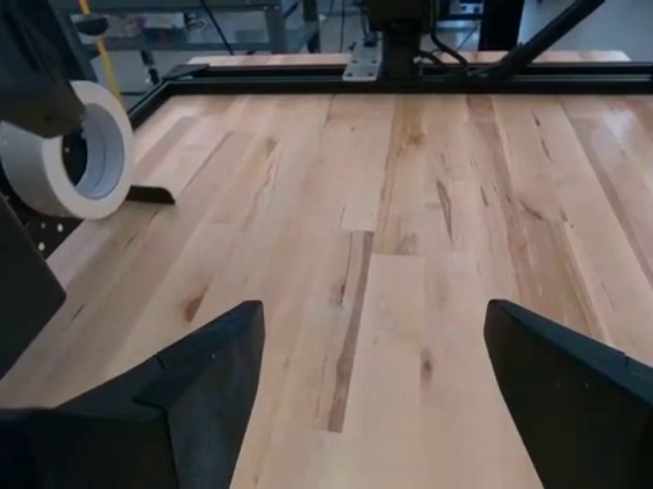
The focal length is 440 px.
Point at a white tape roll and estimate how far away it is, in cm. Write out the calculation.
Position in the image: (89, 198)
Opposite edges: (15, 192), (130, 125)
Apparent span = √((130 - 15)² + (192 - 125)²) = 133 px
Physical span ≈ 11.9 cm
Depth = focal length × physical span / apparent span = 440 × 11.9 / 133 = 39.4 cm
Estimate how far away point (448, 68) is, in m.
0.655
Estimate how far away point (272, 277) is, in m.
0.374
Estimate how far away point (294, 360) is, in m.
0.310
